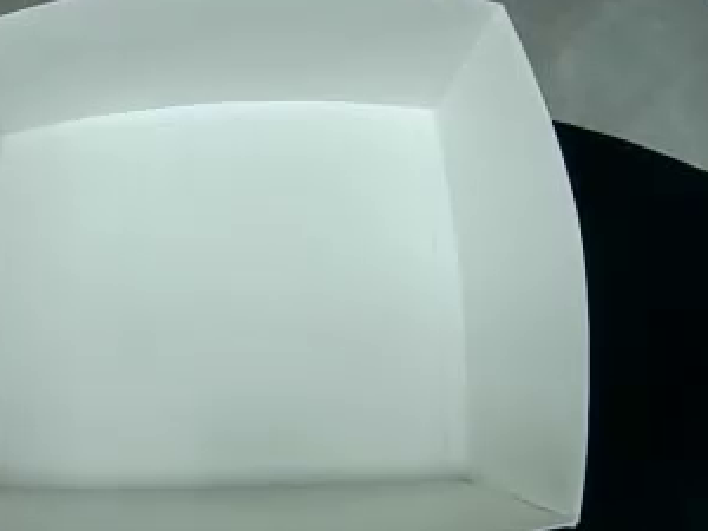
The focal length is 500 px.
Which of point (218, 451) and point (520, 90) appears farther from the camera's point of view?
point (218, 451)

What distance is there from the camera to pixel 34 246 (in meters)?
0.32

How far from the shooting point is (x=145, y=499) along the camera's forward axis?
0.881 feet

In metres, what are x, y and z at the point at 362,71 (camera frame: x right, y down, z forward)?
(0.011, -0.148, 0.361)

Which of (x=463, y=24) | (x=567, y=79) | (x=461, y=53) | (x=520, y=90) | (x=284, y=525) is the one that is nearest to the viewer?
(x=284, y=525)

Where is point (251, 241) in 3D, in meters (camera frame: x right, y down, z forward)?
(-0.073, -0.018, 0.355)

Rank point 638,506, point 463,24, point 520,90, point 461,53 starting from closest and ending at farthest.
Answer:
point 520,90
point 463,24
point 461,53
point 638,506

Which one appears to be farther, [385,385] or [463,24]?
[385,385]

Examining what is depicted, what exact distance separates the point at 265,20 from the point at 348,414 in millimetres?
272

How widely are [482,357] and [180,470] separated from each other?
226mm

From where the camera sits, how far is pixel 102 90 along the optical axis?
332 mm

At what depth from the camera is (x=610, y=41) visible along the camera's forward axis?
387mm

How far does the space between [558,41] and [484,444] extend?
1.151ft

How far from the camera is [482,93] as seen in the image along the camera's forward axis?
32.7 centimetres

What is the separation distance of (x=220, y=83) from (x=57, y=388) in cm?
25.7

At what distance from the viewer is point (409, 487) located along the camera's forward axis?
0.31 metres

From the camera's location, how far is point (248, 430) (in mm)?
320

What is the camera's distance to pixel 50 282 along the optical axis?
32.0 centimetres

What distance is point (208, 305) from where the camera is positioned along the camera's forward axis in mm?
337

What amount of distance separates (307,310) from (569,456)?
20.0cm

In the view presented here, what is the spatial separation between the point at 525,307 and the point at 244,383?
0.19 metres

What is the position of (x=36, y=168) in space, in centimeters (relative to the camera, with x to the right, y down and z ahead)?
(-24.6, -9.3, 34.0)

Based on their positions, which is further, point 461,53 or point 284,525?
point 461,53
